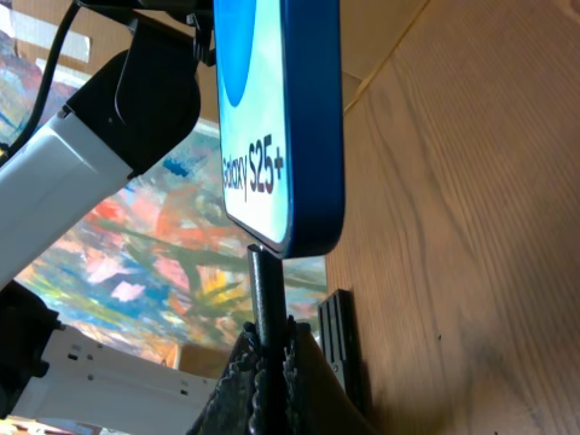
**Figure out whether the point at 199,372 or the point at 439,212 is nearer the camera.**
The point at 439,212

**Give me the depth of the point at 87,36.**
25.0 inches

**Does the point at 431,191 appear deeper in the image than the point at 481,329?**
Yes

**Need depth of the point at 228,338 from the camera.**
61.3 inches

**Report the depth value at the point at 21,164.**
8.7 inches

